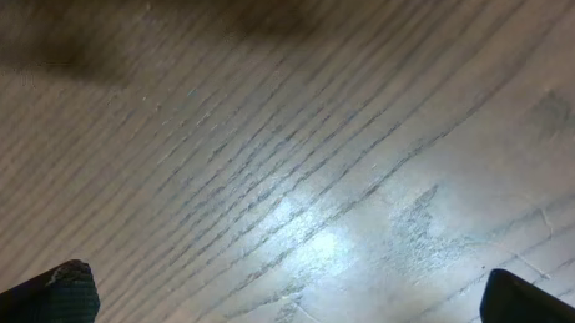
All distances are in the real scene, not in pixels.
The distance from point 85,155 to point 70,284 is 8 centimetres.
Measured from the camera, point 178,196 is 16 centimetres away.
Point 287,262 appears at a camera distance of 17 centimetres.
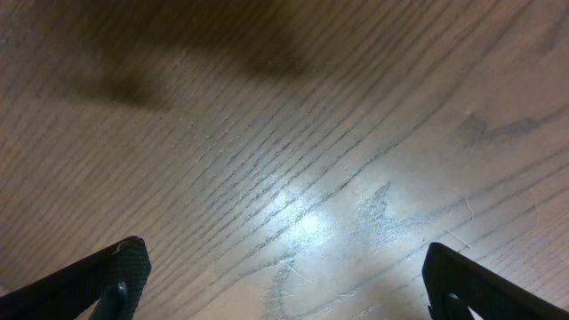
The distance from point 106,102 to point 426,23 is 16 centimetres.
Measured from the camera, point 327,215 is 17 centimetres away.
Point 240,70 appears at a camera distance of 14 centimetres.
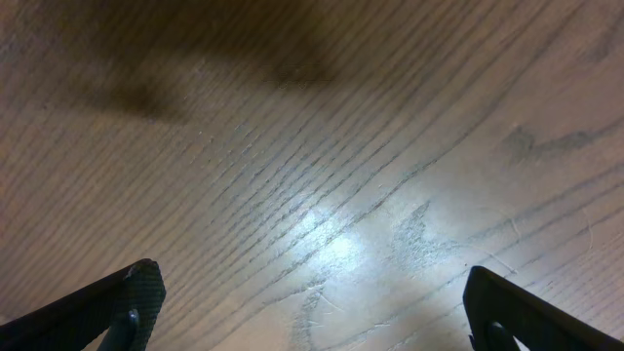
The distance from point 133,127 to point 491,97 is 17 centimetres.
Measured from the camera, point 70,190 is 15 centimetres away.
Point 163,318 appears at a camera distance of 18 centimetres.
